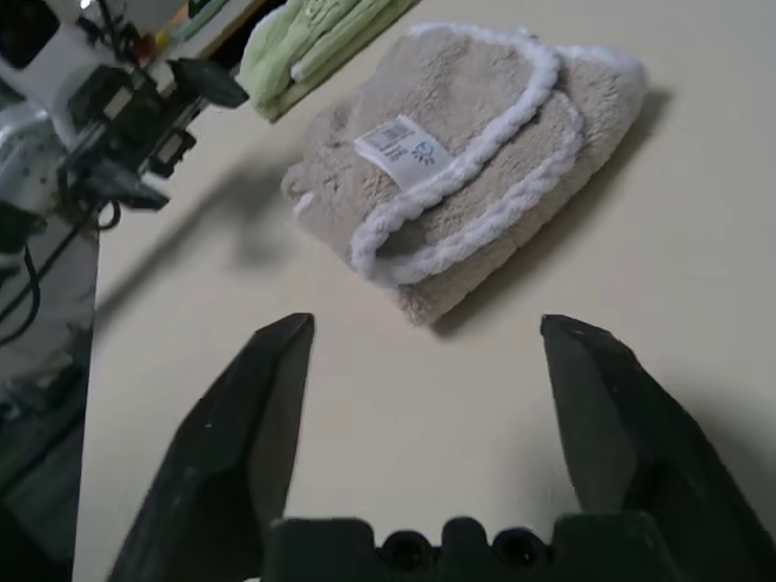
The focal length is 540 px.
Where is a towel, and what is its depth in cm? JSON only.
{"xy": [429, 174], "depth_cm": 20.3}
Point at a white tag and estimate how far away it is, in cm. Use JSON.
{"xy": [399, 146], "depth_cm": 20.8}
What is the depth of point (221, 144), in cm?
54.5
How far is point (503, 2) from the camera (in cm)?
36.2
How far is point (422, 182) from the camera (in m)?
0.201
